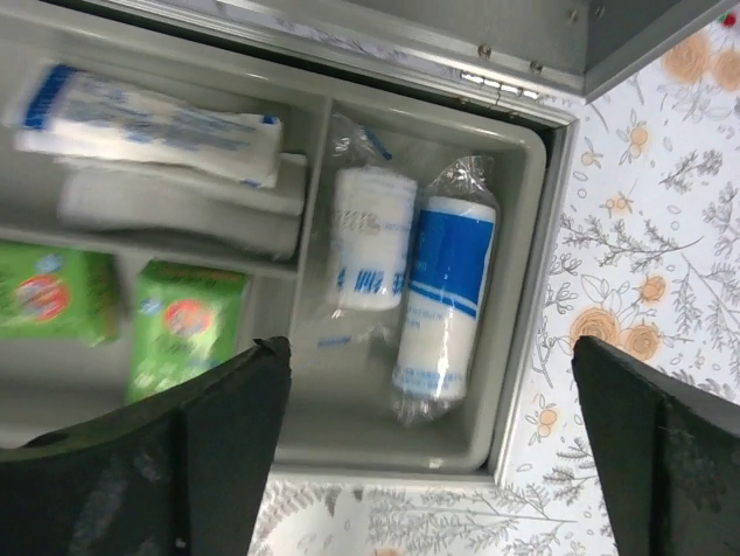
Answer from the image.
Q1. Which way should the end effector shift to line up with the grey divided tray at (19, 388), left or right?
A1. Easy: left.

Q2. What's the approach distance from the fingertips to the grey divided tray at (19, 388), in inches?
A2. 0.4 inches in the pointing direction.

